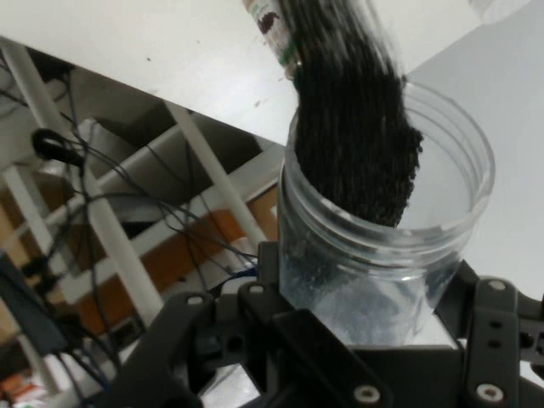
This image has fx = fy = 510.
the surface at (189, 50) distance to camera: 44.0cm.
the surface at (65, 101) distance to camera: 133.2cm.
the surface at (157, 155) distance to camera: 138.9cm.
